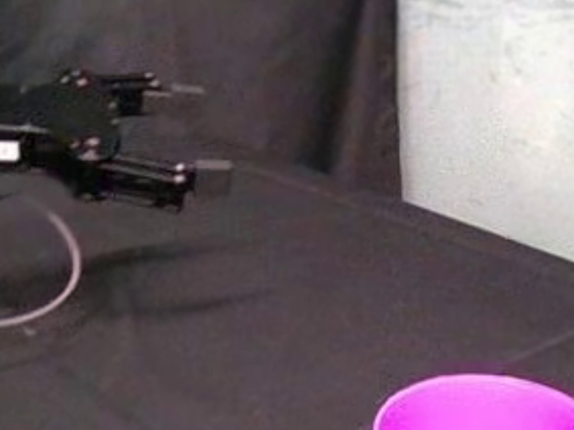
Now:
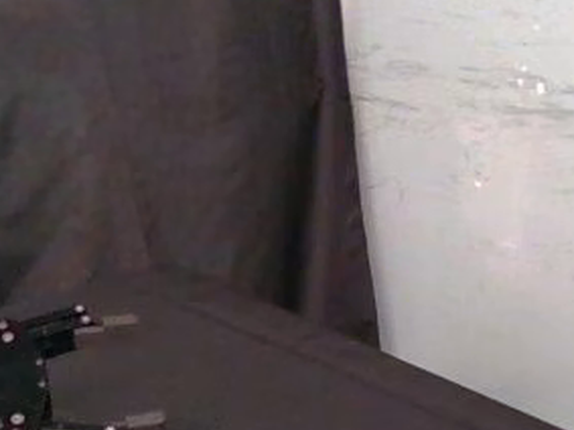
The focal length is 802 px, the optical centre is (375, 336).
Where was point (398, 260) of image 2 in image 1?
[428, 163]
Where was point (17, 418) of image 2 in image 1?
[92, 141]
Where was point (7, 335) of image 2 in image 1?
[80, 80]
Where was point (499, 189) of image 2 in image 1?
[539, 86]
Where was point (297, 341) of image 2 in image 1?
[335, 194]
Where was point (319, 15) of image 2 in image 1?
out of view
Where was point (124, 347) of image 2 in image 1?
hidden
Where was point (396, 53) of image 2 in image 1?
out of view
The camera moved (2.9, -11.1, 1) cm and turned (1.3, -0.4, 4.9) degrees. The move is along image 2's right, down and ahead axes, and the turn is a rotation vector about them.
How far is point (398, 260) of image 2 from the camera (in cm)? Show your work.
Same point in image 1: (428, 163)
Lens distortion: small
Corrected for the turn = (428, 163) rotated by (-1.3, 0.4, -4.9) degrees = (419, 178)
Parallax in y = 178 - 260 = -82 px
Pixels from centre = 178 - 336 = -158 px
Depth = (focal length * move down - pixels from centre * move ahead) / parallax = (802 * (-11.1) - (-158) * 1) / (-82) = (-8902.2 - (-158)) / (-82) = -8744.2 / (-82) = 106.6 cm
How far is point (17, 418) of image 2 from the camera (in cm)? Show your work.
Same point in image 1: (92, 141)
Lens distortion: small
Corrected for the turn = (92, 141) rotated by (-1.3, 0.4, -4.9) degrees = (85, 185)
Parallax in y = 185 - 418 = -233 px
Pixels from centre = 185 - 336 = -151 px
Depth = (focal length * move down - pixels from centre * move ahead) / parallax = (802 * (-11.1) - (-151) * 1) / (-233) = (-8902.2 - (-151)) / (-233) = -8751.2 / (-233) = 37.6 cm
